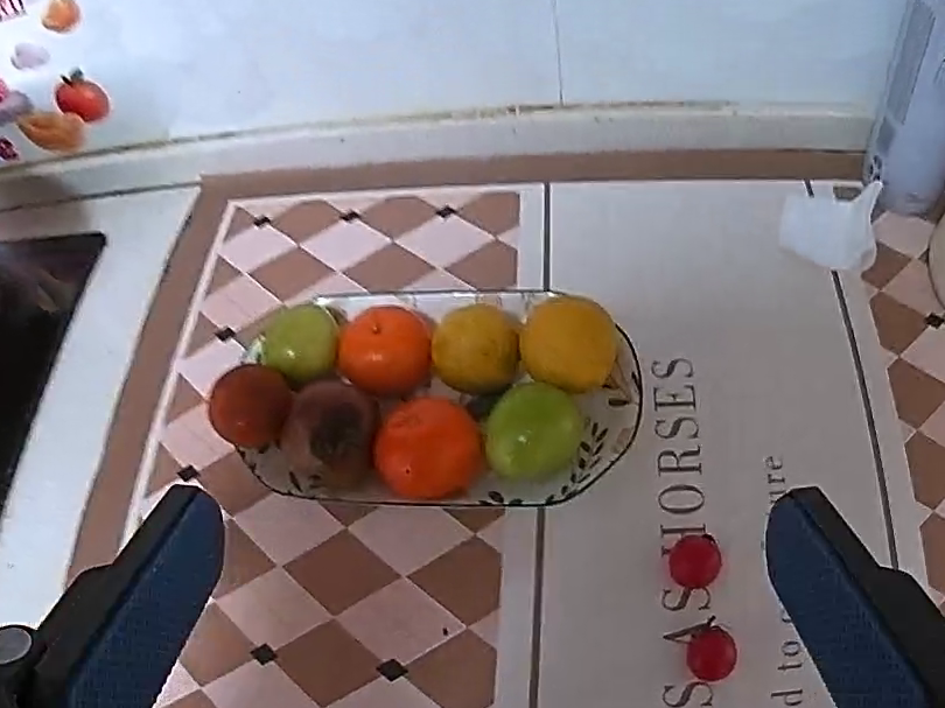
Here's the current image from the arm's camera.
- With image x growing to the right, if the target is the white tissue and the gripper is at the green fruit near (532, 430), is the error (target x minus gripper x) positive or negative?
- positive
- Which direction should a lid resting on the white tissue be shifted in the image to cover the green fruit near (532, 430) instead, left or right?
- left
